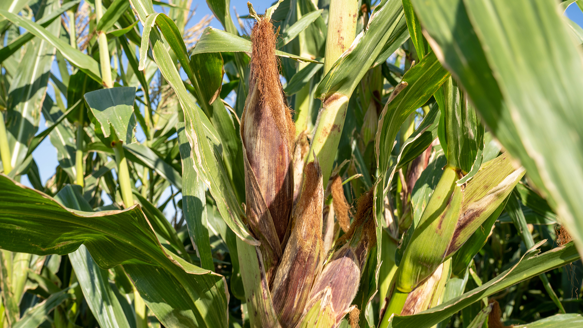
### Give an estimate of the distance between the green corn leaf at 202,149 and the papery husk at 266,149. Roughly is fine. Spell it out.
Sixty-six millimetres

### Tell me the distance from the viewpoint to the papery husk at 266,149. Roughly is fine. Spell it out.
Four hundred twelve millimetres

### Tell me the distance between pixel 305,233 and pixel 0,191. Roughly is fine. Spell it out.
Two hundred sixty-three millimetres

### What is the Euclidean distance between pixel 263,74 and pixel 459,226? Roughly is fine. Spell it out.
Two hundred sixty-one millimetres

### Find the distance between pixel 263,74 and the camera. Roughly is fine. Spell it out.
Four hundred eleven millimetres

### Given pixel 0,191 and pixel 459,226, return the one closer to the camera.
Pixel 0,191

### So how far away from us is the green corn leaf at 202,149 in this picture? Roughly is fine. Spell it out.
Four hundred millimetres

